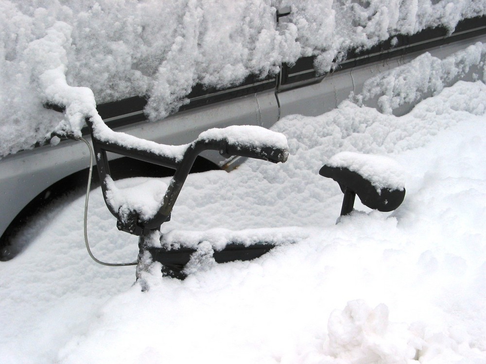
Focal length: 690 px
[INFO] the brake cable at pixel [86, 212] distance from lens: 163 cm
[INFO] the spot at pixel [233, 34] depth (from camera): 196 cm
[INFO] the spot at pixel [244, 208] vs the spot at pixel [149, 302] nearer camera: The spot at pixel [149, 302]
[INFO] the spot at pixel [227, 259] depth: 168 cm
